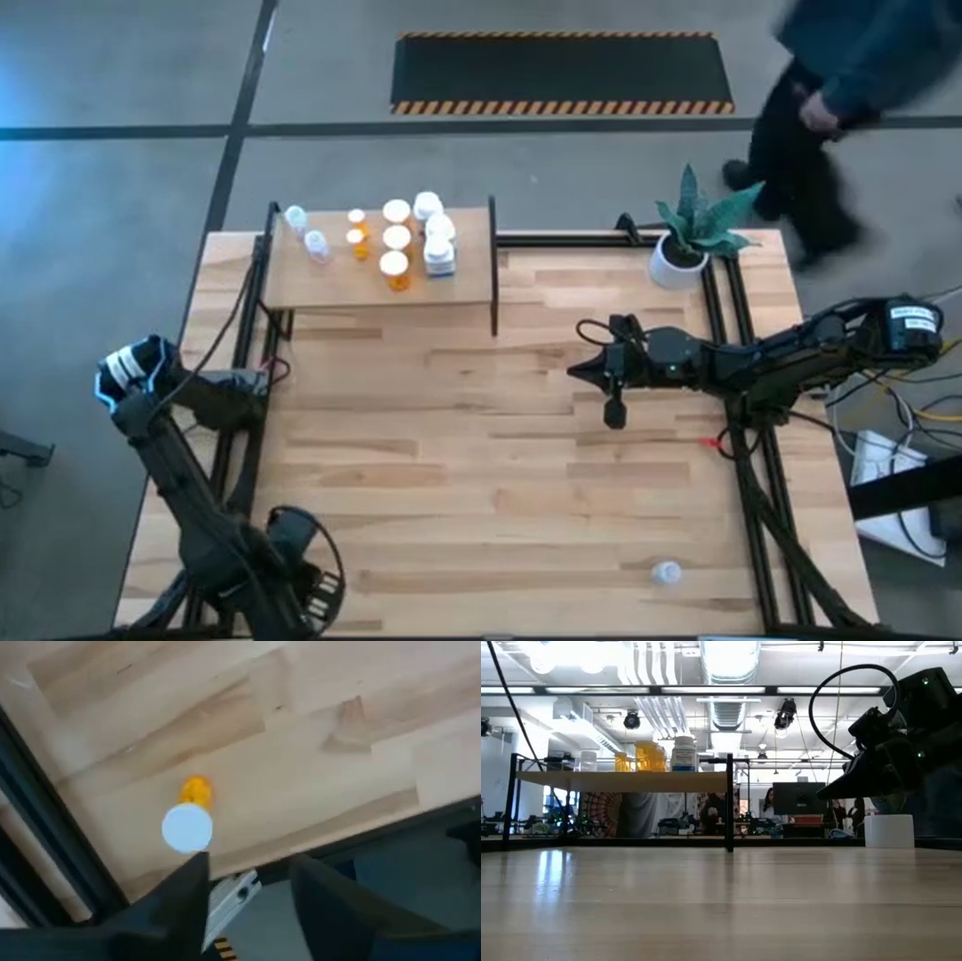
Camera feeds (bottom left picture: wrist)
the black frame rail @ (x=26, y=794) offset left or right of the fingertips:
left by 5.5 in
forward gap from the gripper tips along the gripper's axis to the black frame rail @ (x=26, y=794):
3.7 in
